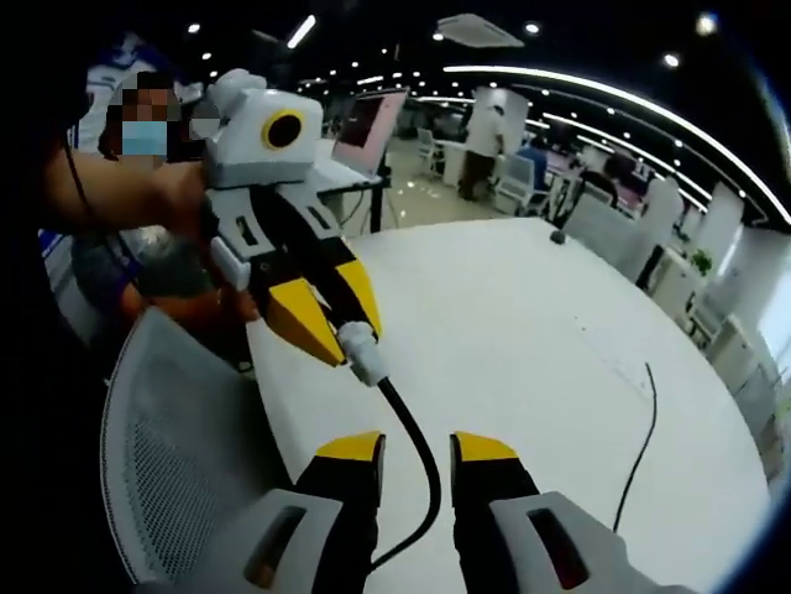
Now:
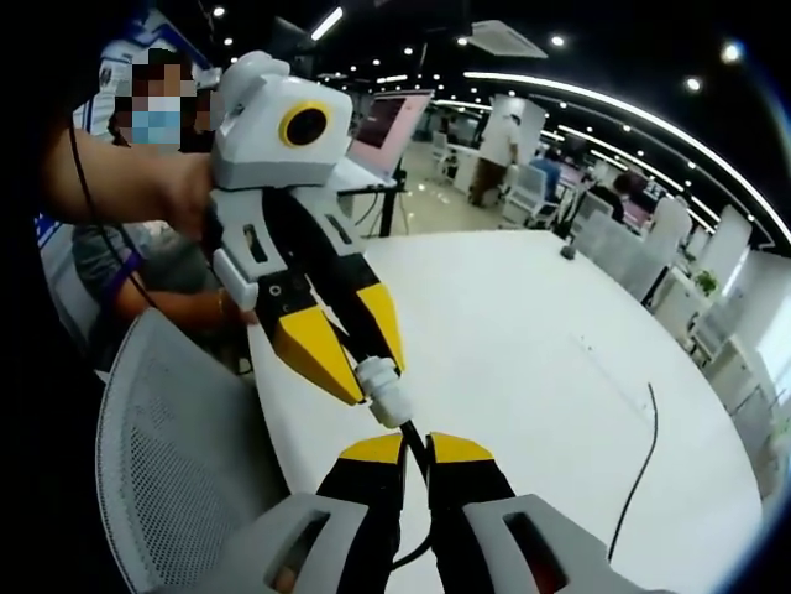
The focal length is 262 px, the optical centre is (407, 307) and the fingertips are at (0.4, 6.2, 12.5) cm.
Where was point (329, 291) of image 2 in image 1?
[312, 270]
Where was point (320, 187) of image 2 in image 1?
[301, 183]
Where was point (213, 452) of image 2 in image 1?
[215, 443]
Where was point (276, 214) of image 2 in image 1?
[263, 208]
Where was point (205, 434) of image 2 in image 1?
[208, 426]
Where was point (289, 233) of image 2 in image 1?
[276, 223]
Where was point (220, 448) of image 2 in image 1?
[221, 439]
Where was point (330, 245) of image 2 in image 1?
[311, 231]
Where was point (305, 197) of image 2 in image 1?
[288, 192]
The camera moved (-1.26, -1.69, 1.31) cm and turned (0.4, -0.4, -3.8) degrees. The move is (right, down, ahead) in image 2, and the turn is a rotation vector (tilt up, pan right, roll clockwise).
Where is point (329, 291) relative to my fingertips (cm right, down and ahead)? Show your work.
Match in image 1: (312, 270)
Lens distortion: too large to triangulate
Estimated depth: about 13.6 cm
Right of the camera: about -4.2 cm
Down from the camera: about -0.9 cm
From the fingertips = (right, down, depth) - fingertips = (-4.2, -0.9, 13.6) - (0.4, 6.2, 12.5) = (-4.6, -7.1, 1.1) cm
Is that point where the fingertips would close? no
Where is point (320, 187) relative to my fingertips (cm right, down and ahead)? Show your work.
Match in image 1: (301, 183)
Lens distortion: too large to triangulate
Estimated depth: about 14.6 cm
Right of the camera: about -5.5 cm
Down from the camera: about -7.6 cm
From the fingertips = (right, down, depth) - fingertips = (-5.5, -7.6, 14.6) - (0.4, 6.2, 12.5) = (-5.9, -13.8, 2.1) cm
Is that point where the fingertips would close? no
